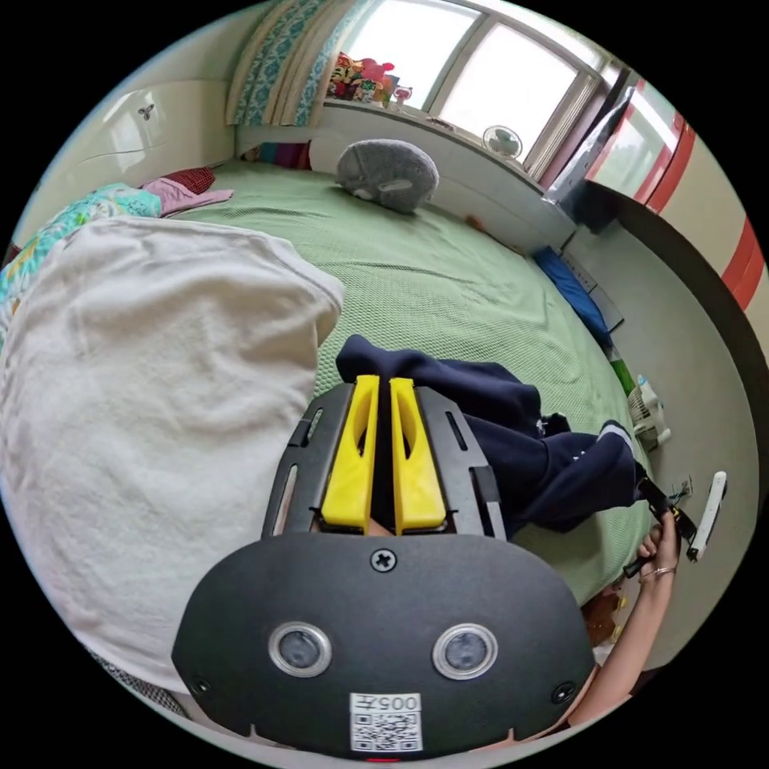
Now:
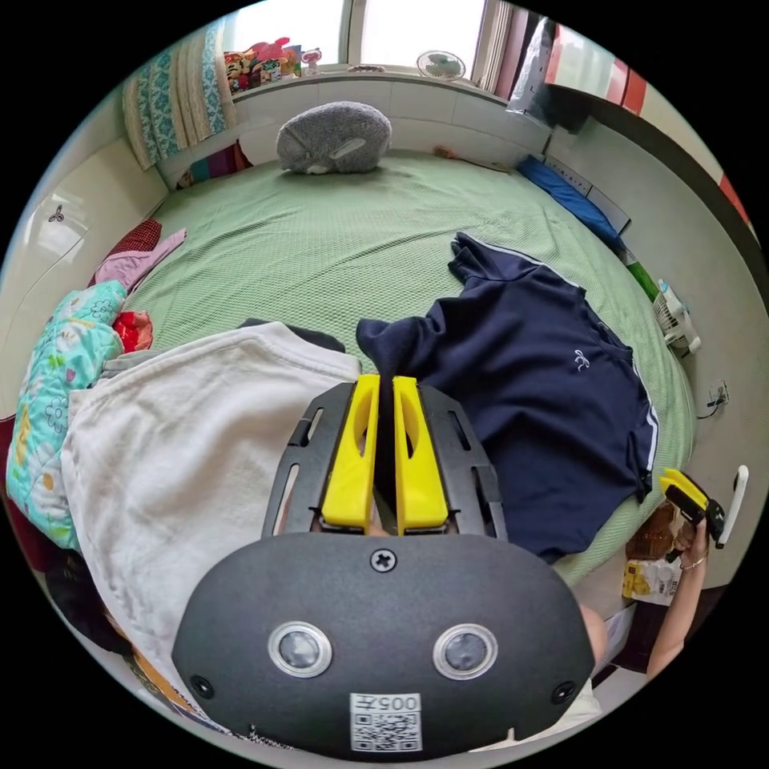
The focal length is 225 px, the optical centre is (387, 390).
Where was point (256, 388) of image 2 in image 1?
[244, 268]
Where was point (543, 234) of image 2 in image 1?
[537, 309]
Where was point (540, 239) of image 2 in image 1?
[533, 312]
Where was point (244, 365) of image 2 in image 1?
[244, 252]
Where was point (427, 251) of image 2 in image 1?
[429, 283]
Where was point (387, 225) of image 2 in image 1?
[402, 254]
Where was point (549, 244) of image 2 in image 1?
[540, 318]
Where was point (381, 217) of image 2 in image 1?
[400, 247]
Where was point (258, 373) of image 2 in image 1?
[252, 261]
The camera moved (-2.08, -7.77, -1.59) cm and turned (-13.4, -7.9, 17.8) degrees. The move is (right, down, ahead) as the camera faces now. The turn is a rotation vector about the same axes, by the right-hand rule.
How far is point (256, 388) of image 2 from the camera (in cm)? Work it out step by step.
In image 1: (244, 268)
Lens distortion: too large to triangulate
Depth ≈ 13.3 cm
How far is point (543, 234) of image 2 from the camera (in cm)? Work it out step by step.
In image 1: (537, 309)
Lens distortion: too large to triangulate
Depth ≈ 47.2 cm
